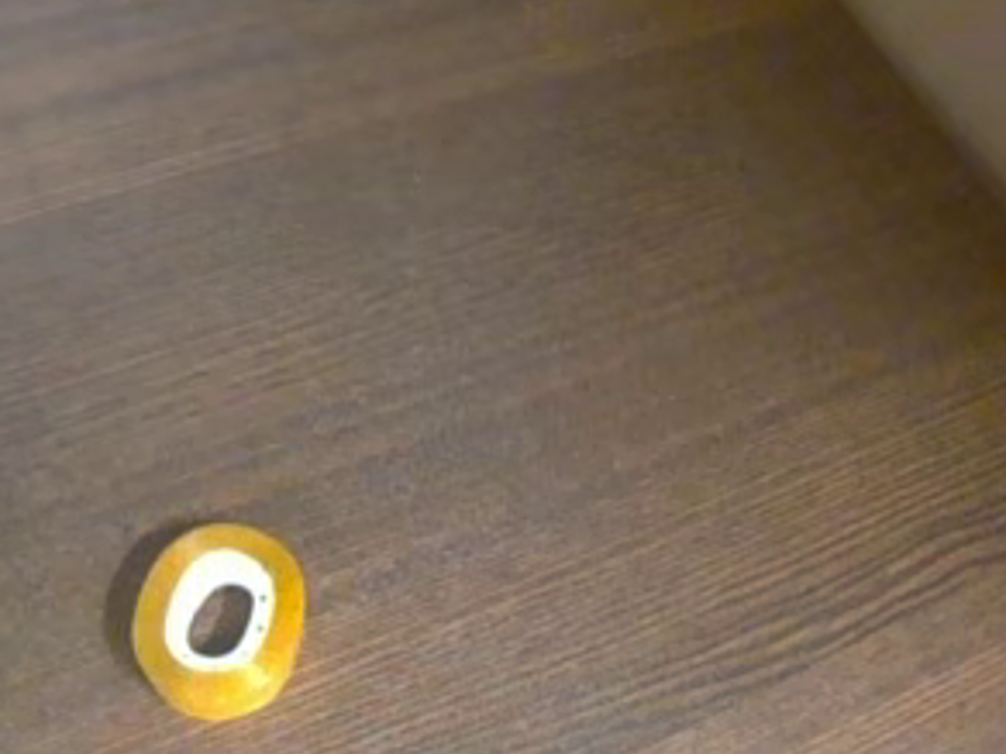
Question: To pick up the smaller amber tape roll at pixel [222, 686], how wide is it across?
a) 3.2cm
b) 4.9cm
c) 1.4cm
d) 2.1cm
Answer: b

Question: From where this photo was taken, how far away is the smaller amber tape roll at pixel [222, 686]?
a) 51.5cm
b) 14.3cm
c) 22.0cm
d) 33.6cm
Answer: d

